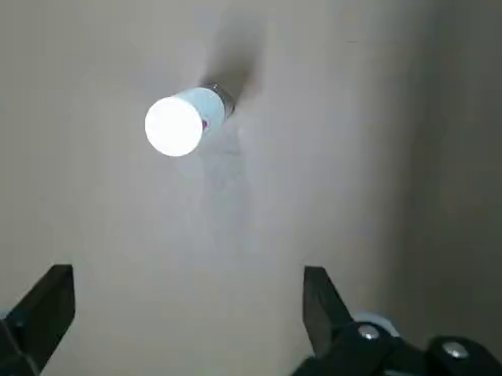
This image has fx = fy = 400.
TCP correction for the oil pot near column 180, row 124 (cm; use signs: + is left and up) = [+3, +4]
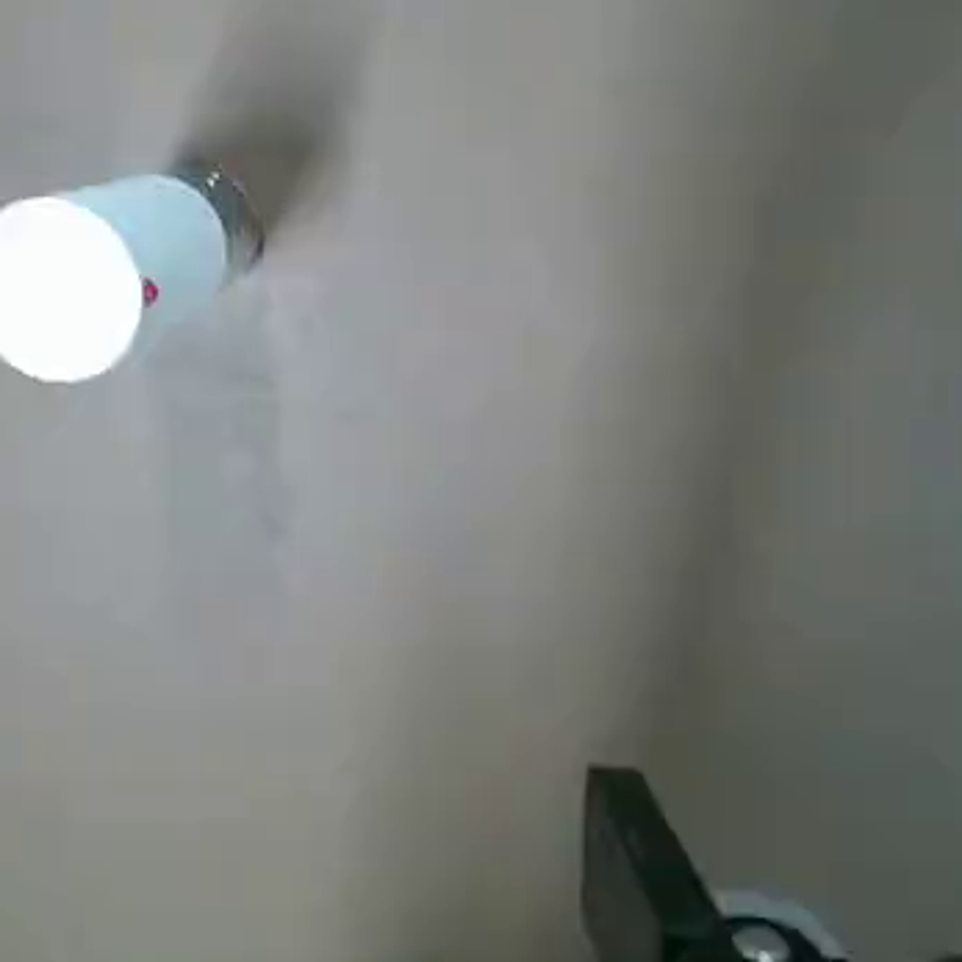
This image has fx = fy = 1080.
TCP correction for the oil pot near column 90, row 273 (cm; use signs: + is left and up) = [+7, +8]
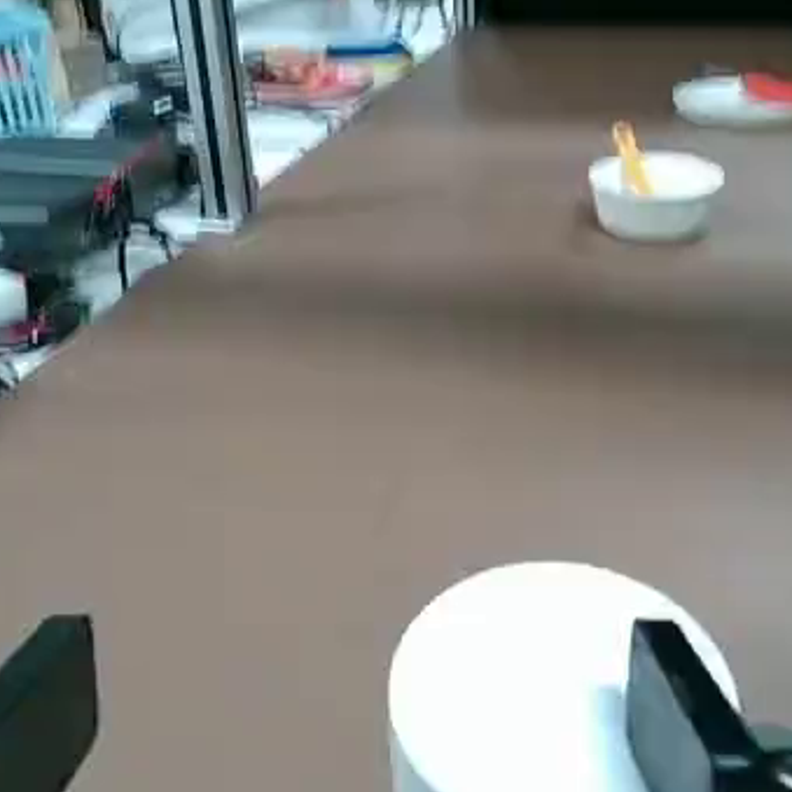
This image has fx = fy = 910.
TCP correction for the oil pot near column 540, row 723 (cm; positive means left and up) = [-3, -1]
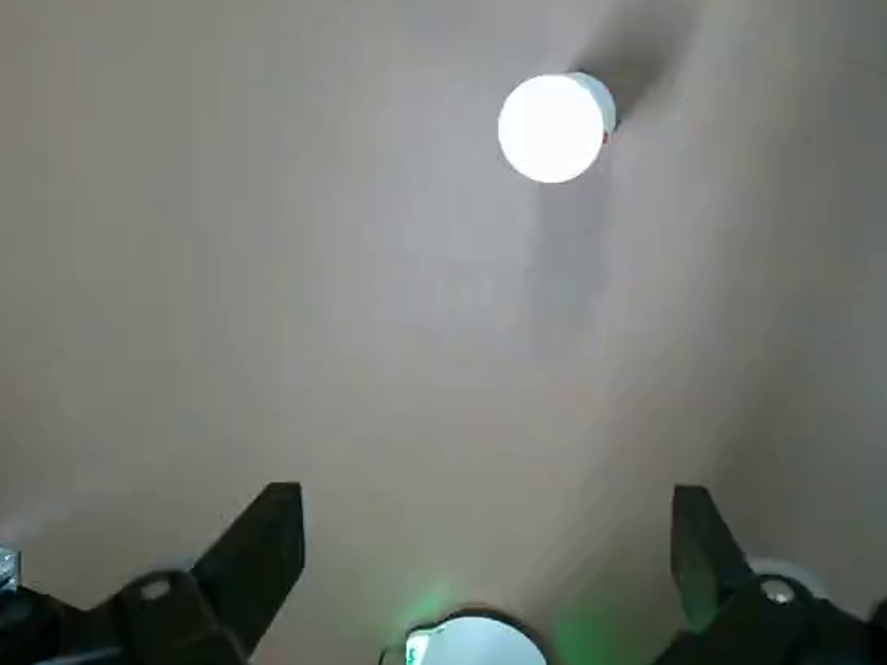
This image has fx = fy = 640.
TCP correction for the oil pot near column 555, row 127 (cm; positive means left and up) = [-2, +11]
